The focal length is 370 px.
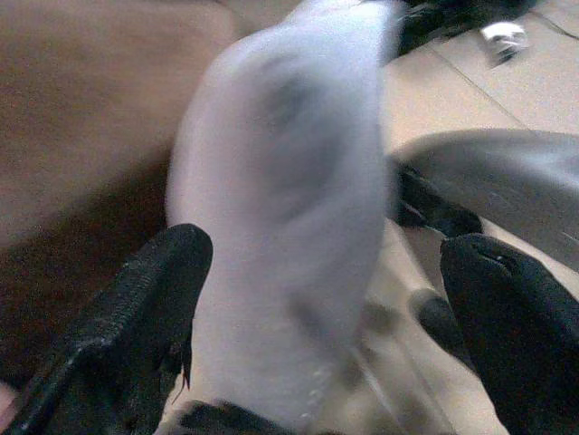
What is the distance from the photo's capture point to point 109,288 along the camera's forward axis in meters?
0.07

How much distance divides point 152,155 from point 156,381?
11.12 inches

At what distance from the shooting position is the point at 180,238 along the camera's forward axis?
8.7 centimetres

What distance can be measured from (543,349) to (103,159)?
1.047 feet

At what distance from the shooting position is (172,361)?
7.8 centimetres

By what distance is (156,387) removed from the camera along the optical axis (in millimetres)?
72

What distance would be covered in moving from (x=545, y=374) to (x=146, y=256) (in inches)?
3.13

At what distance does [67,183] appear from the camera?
0.29 metres

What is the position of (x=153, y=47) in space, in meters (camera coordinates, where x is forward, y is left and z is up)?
(0.382, 0.144, 0.177)

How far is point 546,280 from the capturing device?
0.07 m

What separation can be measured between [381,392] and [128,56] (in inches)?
21.78

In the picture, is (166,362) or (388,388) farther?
(388,388)

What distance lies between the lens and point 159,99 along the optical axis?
346 mm

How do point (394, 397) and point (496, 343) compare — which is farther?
point (394, 397)

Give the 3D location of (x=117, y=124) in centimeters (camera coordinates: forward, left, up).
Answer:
(31.8, 15.1, 8.1)

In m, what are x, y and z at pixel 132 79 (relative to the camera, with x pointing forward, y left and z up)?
(0.348, 0.151, 0.131)

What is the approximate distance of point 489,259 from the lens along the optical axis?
0.08m

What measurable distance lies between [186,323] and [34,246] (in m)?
0.26

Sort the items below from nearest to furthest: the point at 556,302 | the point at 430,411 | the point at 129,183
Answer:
the point at 556,302 < the point at 129,183 < the point at 430,411

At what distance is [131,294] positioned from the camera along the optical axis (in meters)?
0.07

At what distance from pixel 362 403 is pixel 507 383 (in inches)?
21.15

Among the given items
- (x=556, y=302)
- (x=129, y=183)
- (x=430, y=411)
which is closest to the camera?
(x=556, y=302)

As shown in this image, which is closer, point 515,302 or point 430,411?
point 515,302
